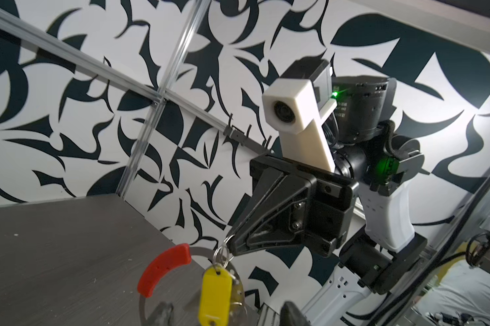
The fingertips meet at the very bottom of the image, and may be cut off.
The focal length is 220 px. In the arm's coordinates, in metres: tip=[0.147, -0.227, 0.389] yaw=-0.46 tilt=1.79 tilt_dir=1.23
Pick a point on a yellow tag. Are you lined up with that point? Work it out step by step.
Yellow tag: pixel (217, 279)
Spot straight below the gripper: below the image
Error right in the image: about 0.008 m
Error up in the image: about 0.062 m
Image right, in the arm's axes = (cos(yaw), sin(yaw)) = (cos(-0.46), sin(-0.46)) = (0.896, -0.444)
Image up, in the arm's axes = (-sin(yaw), cos(yaw)) = (0.444, 0.896)
Move = error right * image right + error up * image up = 0.008 * (0.896, -0.444) + 0.062 * (0.444, 0.896) = (0.035, 0.052) m
Goal = tip + move = (0.147, -0.227) + (0.035, 0.052) = (0.182, -0.175) m
Distance to move = sqrt(0.035^2 + 0.052^2) = 0.063 m
Lined up (within 0.02 m)? 0.063 >= 0.02, so no
